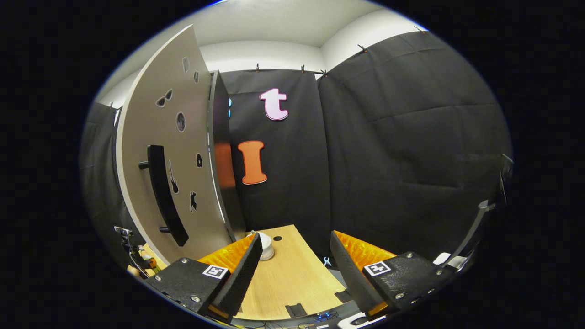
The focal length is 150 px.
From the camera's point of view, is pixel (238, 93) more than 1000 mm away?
no
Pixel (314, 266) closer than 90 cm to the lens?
yes
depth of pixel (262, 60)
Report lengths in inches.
approx. 32.2 in
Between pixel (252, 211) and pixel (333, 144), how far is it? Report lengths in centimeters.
approx. 71.2 cm
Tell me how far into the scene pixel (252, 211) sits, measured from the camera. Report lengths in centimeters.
approx. 85.4 cm
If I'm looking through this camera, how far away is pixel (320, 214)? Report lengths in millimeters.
approx. 958 mm
